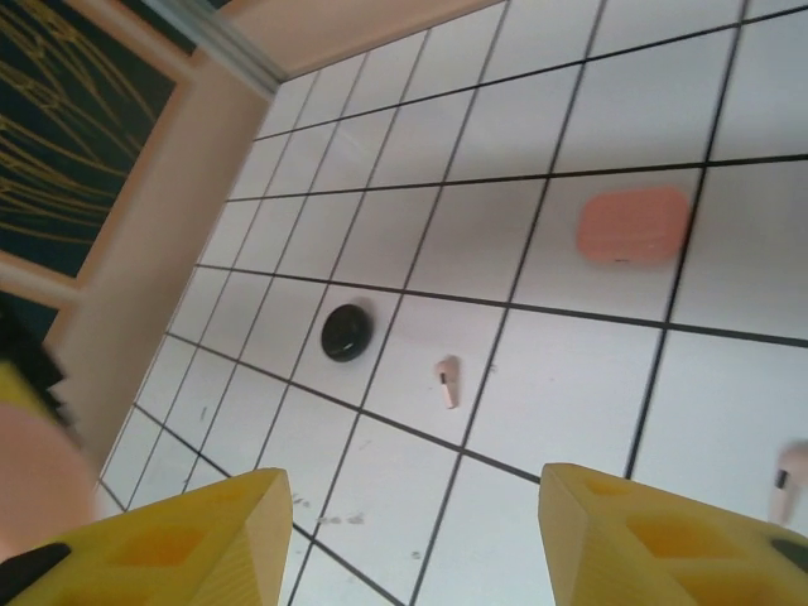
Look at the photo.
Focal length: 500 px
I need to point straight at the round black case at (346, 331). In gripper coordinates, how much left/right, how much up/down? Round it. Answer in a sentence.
The in-plane displacement from the gripper axis to the round black case at (346, 331) amounts to 2 inches to the left and 5 inches down.
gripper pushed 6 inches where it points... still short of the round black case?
yes
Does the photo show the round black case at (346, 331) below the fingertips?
No.
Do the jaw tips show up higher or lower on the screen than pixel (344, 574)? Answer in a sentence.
The jaw tips are higher in the image.
